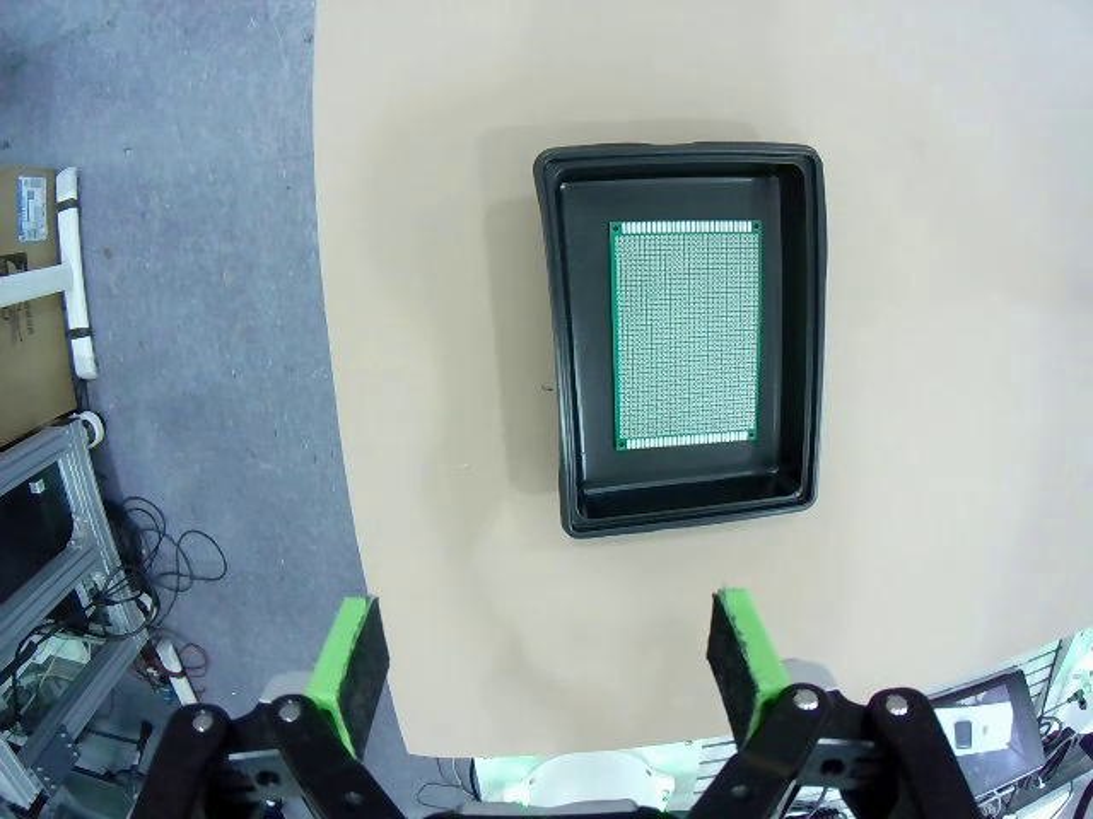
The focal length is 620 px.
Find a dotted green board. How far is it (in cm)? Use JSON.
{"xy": [685, 277], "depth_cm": 30.3}
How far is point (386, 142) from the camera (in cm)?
27.7
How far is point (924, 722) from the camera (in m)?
0.080
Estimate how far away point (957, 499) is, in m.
0.354
